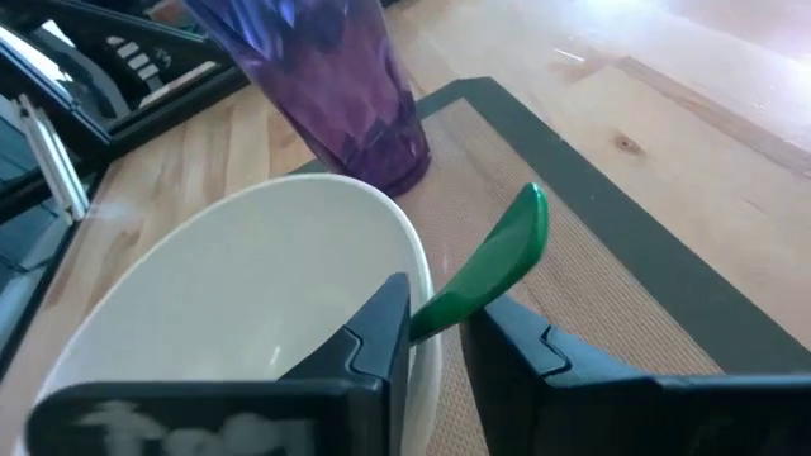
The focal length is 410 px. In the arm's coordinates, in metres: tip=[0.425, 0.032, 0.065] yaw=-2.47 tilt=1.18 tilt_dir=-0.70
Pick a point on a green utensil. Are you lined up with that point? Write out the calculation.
Green utensil: at (499, 259)
Where the gripper would land, going straight down: (514, 396)
Gap right in the picture ≈ 0.021 m (as if seen from straight overhead; perspective puts the point's pixel left of the landing spot)
Gap up in the picture ≈ -0.015 m (as if seen from straight overhead; perspective puts the point's pixel above the landing spot)
Picture right, in the arm's axes = (cos(yaw), sin(yaw)) = (cos(-2.47), sin(-2.47)) = (-0.783, -0.622)
Picture up, in the arm's axes = (-sin(yaw), cos(yaw)) = (0.622, -0.783)
Move = gap right · picture right + gap up · picture up = 0.021 · (-0.783, -0.622) + (-0.015) · (0.622, -0.783) = (-0.026, -0.001) m
Goal = tip + move = (0.425, 0.032) + (-0.026, -0.001) = (0.399, 0.031) m
Distance to move = √((-0.026)² + (-0.001)²) = 0.026 m
Lined up (within 0.02 m)? 0.026 ≥ 0.02, so no
